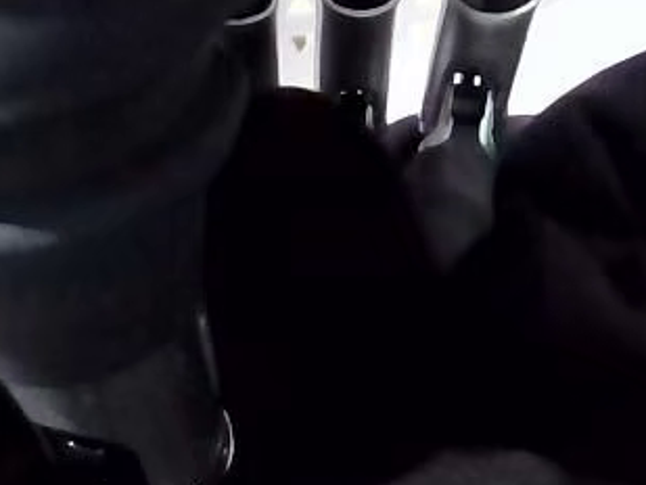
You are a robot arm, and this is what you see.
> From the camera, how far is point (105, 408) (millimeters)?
Point (105, 408) sits about 76 millimeters away.
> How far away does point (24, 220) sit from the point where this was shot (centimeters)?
The depth is 6 centimeters.
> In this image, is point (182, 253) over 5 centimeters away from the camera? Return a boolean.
True
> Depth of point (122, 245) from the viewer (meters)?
Around 0.07 meters.
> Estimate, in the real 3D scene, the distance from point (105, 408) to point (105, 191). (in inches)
My estimate is 1 inch.
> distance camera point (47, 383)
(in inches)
About 3 inches from the camera.
